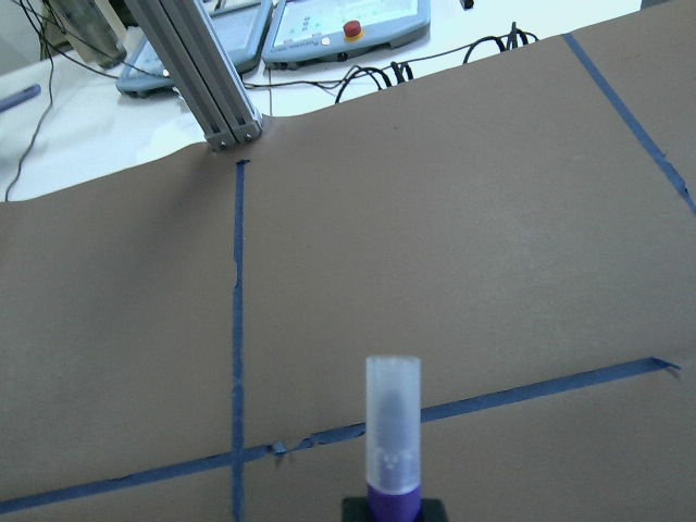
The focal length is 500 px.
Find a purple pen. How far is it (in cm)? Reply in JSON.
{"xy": [393, 429], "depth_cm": 14.1}
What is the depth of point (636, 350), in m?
0.349
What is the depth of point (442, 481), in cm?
33.2
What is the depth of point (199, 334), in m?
0.460
